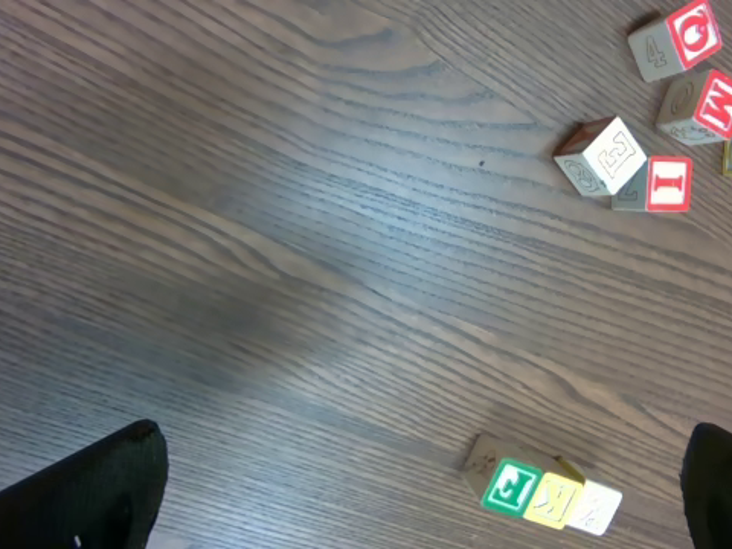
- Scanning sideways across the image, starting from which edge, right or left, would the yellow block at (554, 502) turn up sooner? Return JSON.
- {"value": "right"}
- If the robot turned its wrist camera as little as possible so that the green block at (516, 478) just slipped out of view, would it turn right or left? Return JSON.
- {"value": "left"}
